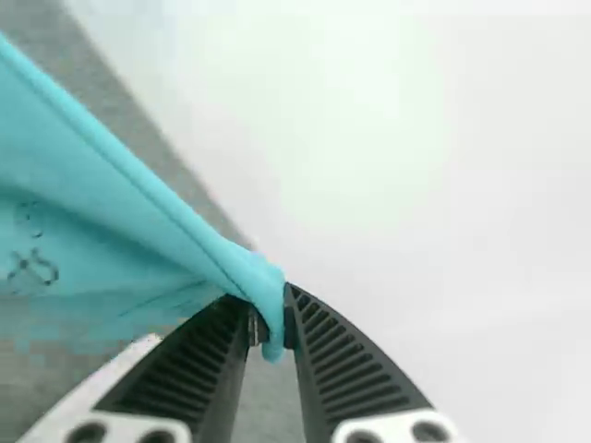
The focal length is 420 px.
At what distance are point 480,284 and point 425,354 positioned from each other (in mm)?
151

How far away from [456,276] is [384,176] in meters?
0.168

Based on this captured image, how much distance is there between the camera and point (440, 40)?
45.0 cm

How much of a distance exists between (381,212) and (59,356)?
1.311 ft

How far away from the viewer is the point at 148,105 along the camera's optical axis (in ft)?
1.737

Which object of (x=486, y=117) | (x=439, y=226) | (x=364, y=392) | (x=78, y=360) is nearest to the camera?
(x=364, y=392)

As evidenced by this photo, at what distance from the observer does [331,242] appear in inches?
24.30

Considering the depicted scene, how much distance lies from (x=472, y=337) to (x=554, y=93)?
0.338 meters

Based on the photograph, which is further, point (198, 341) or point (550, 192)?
point (550, 192)

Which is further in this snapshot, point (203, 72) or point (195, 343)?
point (203, 72)

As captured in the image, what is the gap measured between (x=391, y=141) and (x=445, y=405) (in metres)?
0.422

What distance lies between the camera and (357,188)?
559 millimetres

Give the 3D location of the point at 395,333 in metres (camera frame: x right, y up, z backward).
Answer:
(0.141, -0.173, -0.646)

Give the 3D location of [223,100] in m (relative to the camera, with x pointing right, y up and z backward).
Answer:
(-0.101, 0.153, -0.523)

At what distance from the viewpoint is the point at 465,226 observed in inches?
20.80

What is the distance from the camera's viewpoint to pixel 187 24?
0.477 m

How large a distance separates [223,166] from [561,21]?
422 millimetres

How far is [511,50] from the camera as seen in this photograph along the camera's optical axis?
1.414 feet

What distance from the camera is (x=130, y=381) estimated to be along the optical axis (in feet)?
0.276

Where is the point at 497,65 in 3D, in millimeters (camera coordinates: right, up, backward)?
(203, 166, -440)

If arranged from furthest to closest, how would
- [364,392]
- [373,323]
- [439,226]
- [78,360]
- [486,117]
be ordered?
1. [373,323]
2. [439,226]
3. [486,117]
4. [78,360]
5. [364,392]

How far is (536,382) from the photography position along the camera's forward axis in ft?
1.900

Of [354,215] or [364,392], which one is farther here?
[354,215]
